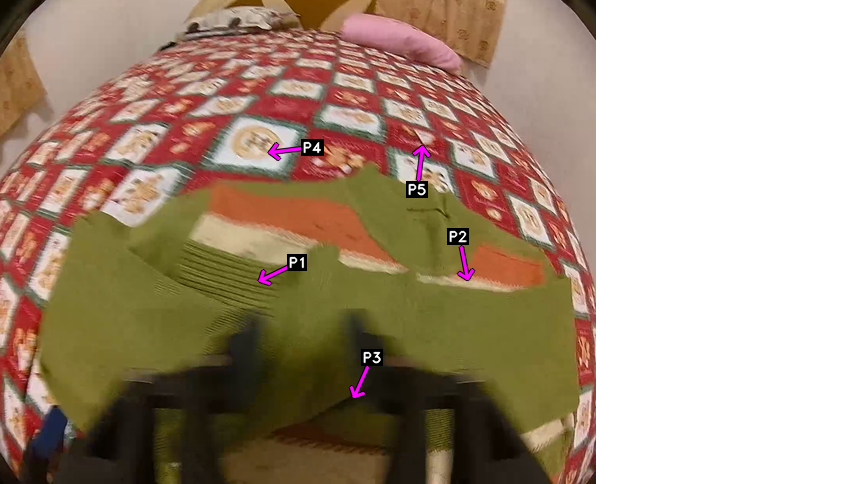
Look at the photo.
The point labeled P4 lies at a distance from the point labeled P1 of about 150 mm.
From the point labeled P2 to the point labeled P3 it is 132 mm.
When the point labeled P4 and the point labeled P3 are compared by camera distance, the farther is the point labeled P4.
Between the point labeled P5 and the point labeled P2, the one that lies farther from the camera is the point labeled P5.
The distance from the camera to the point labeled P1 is 139 mm.
